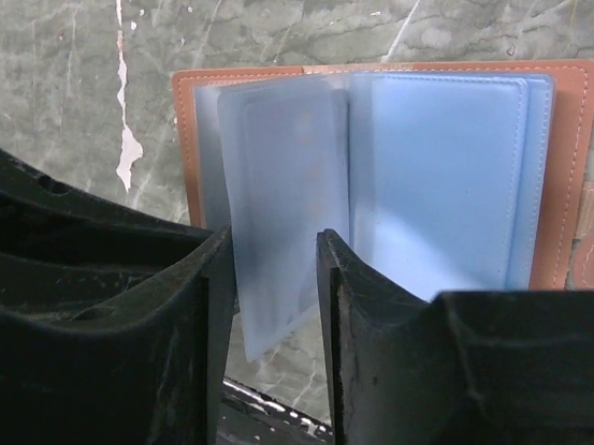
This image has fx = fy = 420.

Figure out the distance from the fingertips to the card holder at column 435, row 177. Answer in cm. approx. 5.6 cm
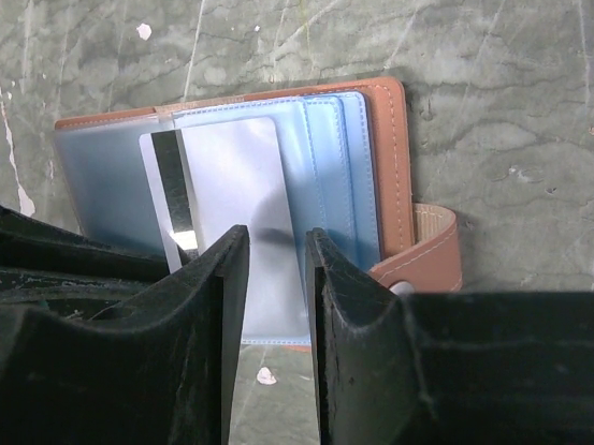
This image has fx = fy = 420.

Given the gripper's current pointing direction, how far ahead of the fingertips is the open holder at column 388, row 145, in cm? approx. 1.0 cm
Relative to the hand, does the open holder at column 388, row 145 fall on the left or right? right
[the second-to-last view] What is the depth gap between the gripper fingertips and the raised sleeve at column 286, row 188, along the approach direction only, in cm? approx. 1.3 cm
